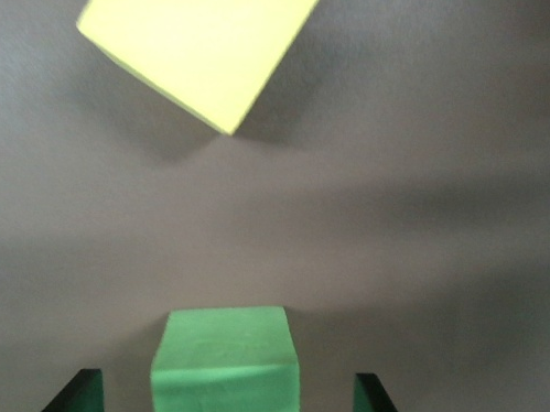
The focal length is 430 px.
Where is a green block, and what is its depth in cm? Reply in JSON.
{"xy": [226, 365], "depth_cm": 17.7}
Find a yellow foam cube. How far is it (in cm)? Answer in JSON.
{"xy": [204, 32], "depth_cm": 14.1}
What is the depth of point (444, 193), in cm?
22.5
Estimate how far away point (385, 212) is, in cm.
22.4
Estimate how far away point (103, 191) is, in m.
0.21
